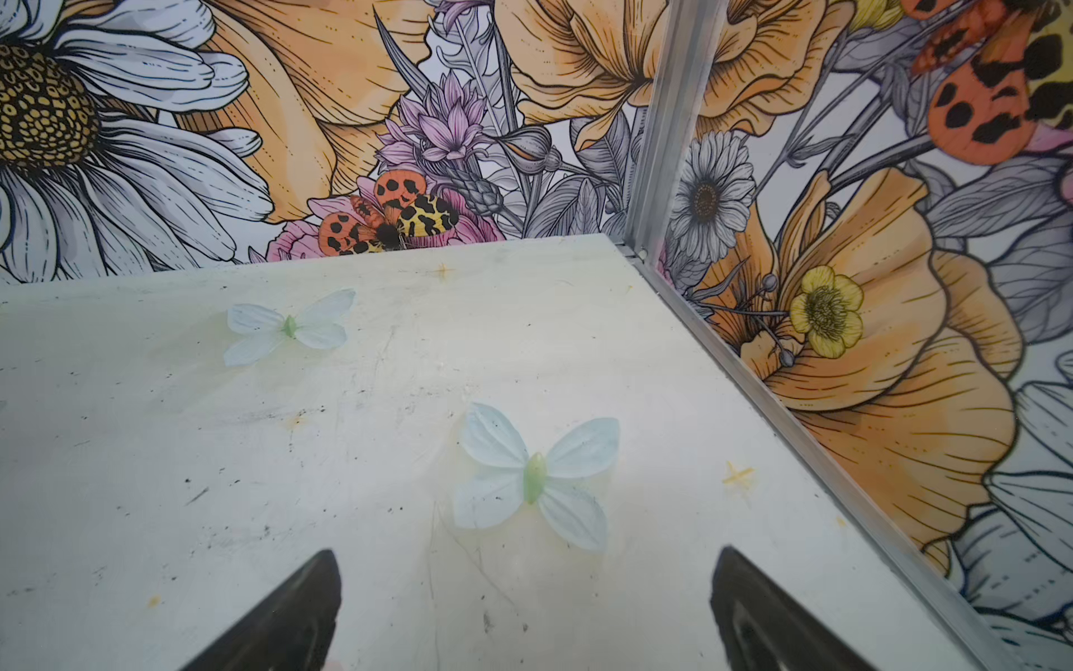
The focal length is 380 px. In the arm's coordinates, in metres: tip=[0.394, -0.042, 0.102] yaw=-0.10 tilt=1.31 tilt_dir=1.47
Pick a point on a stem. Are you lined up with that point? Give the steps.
Stem: pixel (914, 145)
Where the gripper would land if lowered vertically: (517, 668)
Error right in the picture ≈ 0.234 m
Error up in the picture ≈ 0.207 m
Picture right, in the arm's axes = (cos(yaw), sin(yaw)) = (cos(-0.10), sin(-0.10)) = (0.995, -0.100)
Picture up, in the arm's axes = (-sin(yaw), cos(yaw)) = (0.100, 0.995)
Move = error right × picture right + error up × picture up = 0.234 × (0.995, -0.100) + 0.207 × (0.100, 0.995) = (0.254, 0.183) m
Goal = tip + move = (0.394, -0.042) + (0.254, 0.183) = (0.648, 0.141) m
Distance to move = √(0.254² + 0.183²) = 0.313 m
Lined up (within 0.02 m)? 0.313 ≥ 0.02, so no
